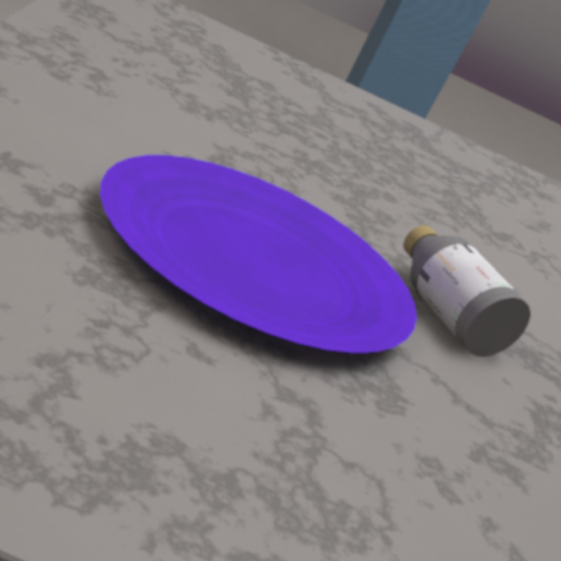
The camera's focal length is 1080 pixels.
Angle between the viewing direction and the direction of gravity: 66 degrees
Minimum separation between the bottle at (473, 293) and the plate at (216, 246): 0.020 metres
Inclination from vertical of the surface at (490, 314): 0 degrees
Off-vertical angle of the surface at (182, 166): 75 degrees
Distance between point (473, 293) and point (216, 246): 0.205 metres
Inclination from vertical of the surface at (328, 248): 74 degrees
